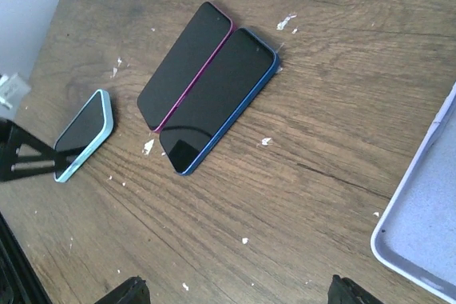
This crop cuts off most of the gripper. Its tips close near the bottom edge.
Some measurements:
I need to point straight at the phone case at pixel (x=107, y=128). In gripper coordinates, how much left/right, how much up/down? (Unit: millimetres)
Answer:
The in-plane displacement from the gripper axis to the phone case at pixel (x=107, y=128) amounts to 175 millimetres to the left and 36 millimetres down.
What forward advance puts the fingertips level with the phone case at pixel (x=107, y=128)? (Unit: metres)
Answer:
0.330 metres in the pointing direction.
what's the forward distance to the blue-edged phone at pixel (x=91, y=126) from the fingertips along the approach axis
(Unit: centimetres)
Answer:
Approx. 35.0 centimetres.
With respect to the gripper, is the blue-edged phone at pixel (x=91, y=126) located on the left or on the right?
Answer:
My answer: left.
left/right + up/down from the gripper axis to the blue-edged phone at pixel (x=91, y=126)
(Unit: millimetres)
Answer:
The sideways and vertical offset from the gripper's axis to the blue-edged phone at pixel (x=91, y=126) is 206 millimetres to the left and 38 millimetres down.
